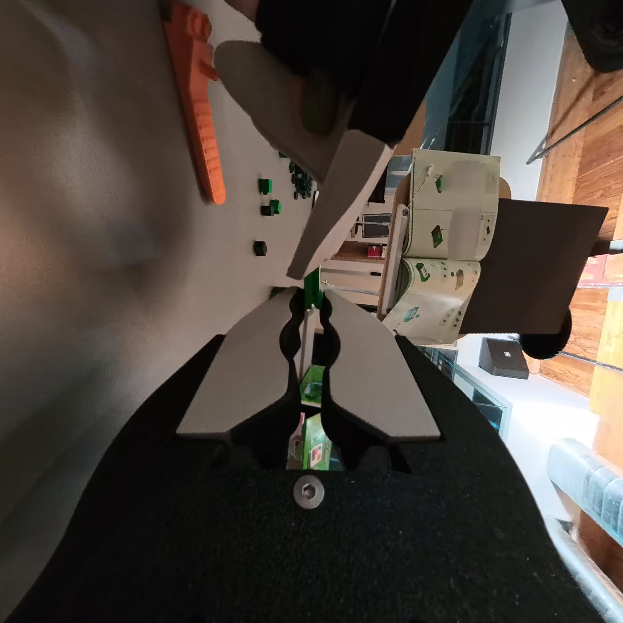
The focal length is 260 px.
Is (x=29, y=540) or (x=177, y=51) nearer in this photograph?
(x=29, y=540)

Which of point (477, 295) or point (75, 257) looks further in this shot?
point (477, 295)

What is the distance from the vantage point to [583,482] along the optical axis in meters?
2.14

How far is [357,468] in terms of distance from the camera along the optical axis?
5.6 centimetres

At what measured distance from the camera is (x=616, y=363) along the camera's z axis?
237.3 cm

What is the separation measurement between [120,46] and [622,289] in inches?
141.62

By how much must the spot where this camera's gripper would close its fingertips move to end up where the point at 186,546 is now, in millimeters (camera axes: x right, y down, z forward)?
(-21, 48, -101)

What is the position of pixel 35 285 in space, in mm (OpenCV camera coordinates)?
(-72, -7, 68)

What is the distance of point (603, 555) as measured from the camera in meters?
2.50

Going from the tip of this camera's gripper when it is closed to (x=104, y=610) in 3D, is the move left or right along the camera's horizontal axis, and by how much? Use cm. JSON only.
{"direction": "left", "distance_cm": 2.9}

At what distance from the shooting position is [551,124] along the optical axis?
332.2 cm

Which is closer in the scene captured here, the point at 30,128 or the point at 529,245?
the point at 30,128

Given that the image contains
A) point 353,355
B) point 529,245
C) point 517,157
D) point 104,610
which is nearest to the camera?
point 104,610

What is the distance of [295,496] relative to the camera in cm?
4.9

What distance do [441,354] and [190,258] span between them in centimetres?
455.8

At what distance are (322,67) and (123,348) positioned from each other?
112 millimetres

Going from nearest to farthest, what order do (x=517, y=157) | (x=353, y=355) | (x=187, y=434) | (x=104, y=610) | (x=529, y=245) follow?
(x=104, y=610)
(x=187, y=434)
(x=353, y=355)
(x=529, y=245)
(x=517, y=157)

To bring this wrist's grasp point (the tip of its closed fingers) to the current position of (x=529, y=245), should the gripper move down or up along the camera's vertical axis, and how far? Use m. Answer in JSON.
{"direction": "up", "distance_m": 0.128}

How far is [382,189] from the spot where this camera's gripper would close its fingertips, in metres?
2.94

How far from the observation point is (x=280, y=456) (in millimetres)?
347

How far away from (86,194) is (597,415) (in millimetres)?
3734

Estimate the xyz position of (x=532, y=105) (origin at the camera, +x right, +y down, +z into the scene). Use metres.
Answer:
(2.869, -2.675, 3.396)

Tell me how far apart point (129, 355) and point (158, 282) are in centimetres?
3.2

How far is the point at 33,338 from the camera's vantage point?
6.9 cm

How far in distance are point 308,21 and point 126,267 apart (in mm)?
92

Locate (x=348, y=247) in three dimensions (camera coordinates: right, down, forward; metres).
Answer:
(0.368, -0.637, 2.586)

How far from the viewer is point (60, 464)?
0.08m
